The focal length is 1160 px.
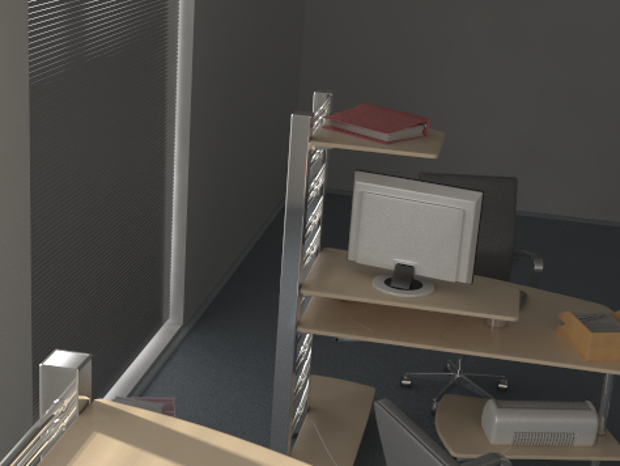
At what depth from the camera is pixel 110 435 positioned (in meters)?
2.02

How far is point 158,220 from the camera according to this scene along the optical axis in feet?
19.0

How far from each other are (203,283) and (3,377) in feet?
8.87

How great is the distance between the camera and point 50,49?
13.7 feet

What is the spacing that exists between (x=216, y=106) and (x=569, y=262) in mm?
2846

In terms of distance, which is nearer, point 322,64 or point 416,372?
point 416,372

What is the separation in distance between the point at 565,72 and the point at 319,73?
6.01ft

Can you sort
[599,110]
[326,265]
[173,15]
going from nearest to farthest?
[326,265] < [173,15] < [599,110]

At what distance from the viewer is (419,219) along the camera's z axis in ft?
14.7

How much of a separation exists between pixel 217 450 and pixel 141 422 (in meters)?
0.17

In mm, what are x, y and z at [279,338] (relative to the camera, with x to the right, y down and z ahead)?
(-120, 412, 4527)

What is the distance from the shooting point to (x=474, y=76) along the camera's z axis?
28.4ft

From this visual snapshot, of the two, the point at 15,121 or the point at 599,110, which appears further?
the point at 599,110

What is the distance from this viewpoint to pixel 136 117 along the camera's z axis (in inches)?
206

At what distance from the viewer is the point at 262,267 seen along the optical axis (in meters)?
7.32

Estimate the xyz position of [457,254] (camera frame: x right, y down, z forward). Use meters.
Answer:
(0.56, 0.08, 4.44)

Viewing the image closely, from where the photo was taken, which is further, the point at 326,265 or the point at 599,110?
the point at 599,110

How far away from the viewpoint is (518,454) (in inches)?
180

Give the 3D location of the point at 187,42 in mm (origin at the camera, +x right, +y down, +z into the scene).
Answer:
(-604, -940, 5768)

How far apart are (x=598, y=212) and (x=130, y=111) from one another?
4.71 m

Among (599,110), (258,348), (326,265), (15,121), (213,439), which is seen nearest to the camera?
(213,439)

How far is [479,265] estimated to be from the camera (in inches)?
224

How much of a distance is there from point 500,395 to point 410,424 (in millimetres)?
2767
